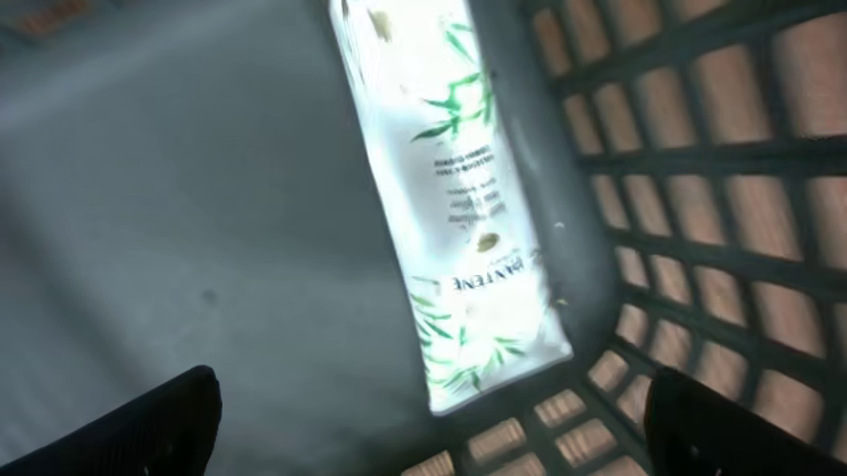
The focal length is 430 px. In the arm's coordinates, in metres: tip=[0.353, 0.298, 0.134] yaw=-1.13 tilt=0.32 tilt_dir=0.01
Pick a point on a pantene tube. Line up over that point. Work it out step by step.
Pantene tube: at (457, 198)
Going straight down, the gripper lands at: (391, 274)
Offset right in the image ~ 0.022 m
Offset up in the image ~ 0.037 m
Image right, in the arm's axes = (cos(yaw), sin(yaw)) = (cos(-1.13), sin(-1.13)) = (0.427, -0.904)
Image up, in the arm's axes = (-sin(yaw), cos(yaw)) = (0.904, 0.427)
Move = offset right * image right + offset up * image up = 0.022 * (0.427, -0.904) + 0.037 * (0.904, 0.427) = (0.043, -0.004) m
Goal = tip + move = (0.353, 0.298) + (0.043, -0.004) = (0.396, 0.294) m
Length of the move = sqrt(0.043**2 + (-0.004)**2) = 0.043 m
Lined up before the move (within 0.02 m)? 0.043 >= 0.02, so no
